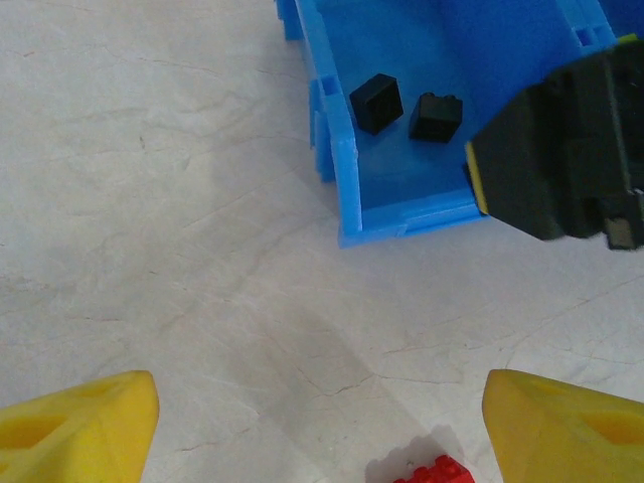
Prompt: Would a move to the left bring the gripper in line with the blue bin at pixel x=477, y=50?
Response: No

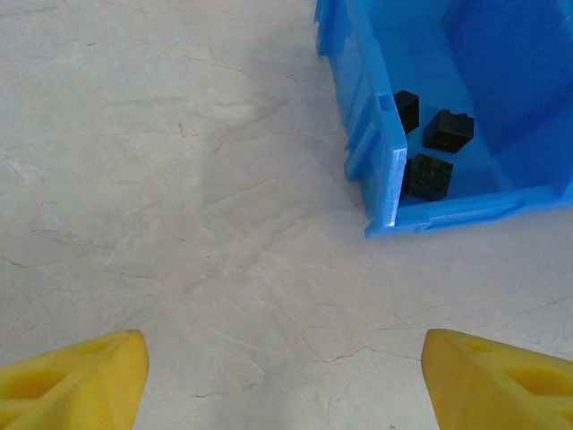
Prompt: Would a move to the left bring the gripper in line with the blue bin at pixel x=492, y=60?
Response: No

